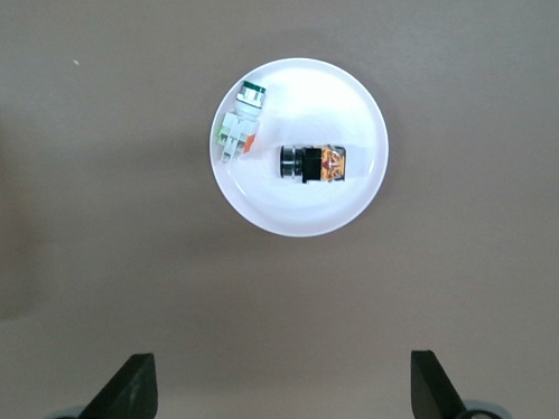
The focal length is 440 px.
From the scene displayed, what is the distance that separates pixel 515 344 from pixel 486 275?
0.098 metres

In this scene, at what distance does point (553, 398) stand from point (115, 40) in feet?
2.134

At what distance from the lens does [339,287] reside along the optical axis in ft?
1.640

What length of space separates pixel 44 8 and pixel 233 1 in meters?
0.197

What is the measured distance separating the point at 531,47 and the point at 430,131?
5.02 inches

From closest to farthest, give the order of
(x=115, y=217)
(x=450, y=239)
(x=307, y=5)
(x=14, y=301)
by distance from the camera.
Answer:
(x=307, y=5)
(x=450, y=239)
(x=115, y=217)
(x=14, y=301)

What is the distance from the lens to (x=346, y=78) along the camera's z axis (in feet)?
1.421

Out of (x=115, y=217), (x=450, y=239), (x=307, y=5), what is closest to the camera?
(x=307, y=5)

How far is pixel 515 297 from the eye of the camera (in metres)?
0.479

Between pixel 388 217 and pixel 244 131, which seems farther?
pixel 388 217

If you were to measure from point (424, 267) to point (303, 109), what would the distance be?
222 mm

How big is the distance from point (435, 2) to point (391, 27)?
0.157ft

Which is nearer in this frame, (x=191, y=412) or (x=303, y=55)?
(x=303, y=55)

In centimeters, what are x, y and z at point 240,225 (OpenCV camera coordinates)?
(-4.3, 1.8, 49.5)

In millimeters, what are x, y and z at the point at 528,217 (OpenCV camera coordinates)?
(273, 9, 455)

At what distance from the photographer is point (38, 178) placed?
50.6cm

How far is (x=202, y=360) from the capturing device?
54.4 centimetres

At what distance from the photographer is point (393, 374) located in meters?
0.522

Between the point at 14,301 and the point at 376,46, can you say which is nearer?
the point at 376,46

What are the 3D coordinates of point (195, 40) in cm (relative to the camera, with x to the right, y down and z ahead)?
(-8.6, -17.3, 44.8)

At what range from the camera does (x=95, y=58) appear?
46.4 centimetres

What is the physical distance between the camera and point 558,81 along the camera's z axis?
0.416 metres

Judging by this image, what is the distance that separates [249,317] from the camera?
522mm
